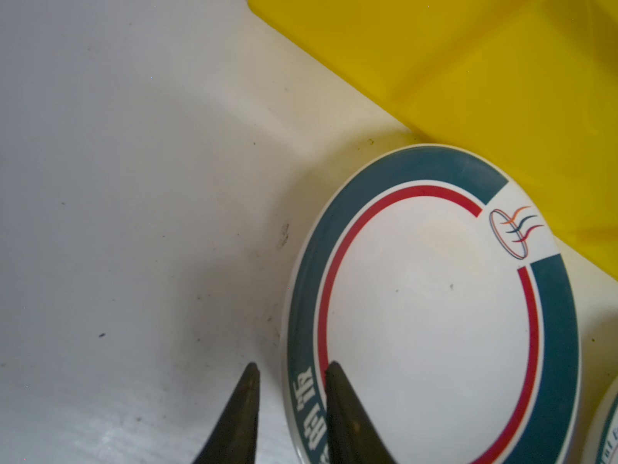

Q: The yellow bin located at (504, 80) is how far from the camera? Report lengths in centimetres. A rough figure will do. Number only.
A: 11
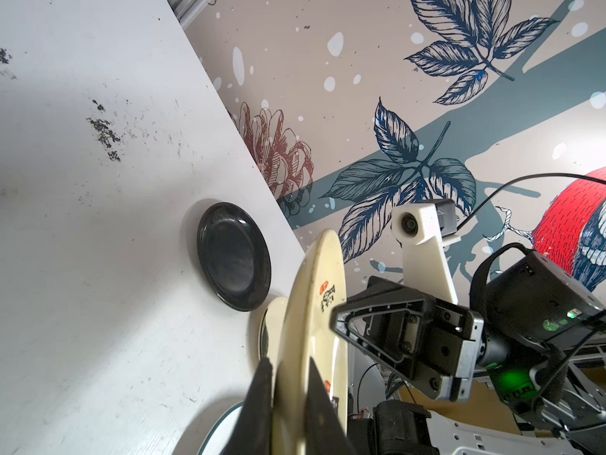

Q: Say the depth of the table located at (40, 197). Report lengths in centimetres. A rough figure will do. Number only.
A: 19
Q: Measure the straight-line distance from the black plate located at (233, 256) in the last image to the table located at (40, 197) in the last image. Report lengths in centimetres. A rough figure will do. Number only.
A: 22
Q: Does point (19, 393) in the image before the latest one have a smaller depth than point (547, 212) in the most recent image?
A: Yes
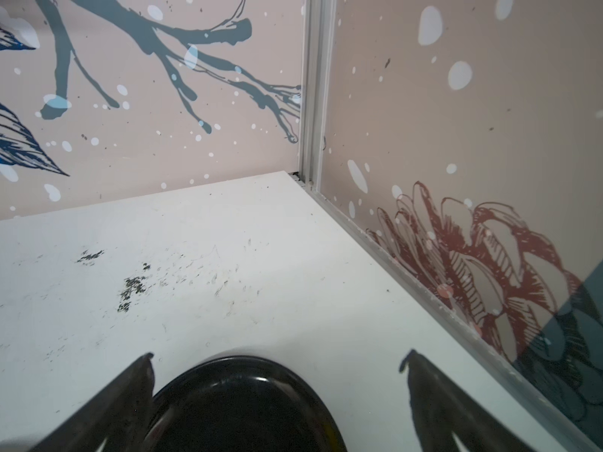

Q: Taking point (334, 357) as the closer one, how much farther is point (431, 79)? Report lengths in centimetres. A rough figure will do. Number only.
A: 5
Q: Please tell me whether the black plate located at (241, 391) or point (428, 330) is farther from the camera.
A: point (428, 330)
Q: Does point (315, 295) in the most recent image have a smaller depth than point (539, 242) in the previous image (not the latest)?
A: Yes
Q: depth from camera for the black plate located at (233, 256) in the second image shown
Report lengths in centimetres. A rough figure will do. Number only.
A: 37
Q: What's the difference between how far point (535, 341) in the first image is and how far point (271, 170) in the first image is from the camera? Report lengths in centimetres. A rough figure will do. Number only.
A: 4
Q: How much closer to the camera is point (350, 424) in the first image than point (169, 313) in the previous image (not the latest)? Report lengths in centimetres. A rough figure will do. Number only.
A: 19
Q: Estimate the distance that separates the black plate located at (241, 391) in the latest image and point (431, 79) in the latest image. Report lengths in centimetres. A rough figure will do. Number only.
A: 33
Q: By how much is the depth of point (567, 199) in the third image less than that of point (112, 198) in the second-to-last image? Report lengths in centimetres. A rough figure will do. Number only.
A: 3
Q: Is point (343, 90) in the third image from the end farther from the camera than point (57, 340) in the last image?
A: No
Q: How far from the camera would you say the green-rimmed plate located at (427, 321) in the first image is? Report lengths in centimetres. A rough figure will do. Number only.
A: 14
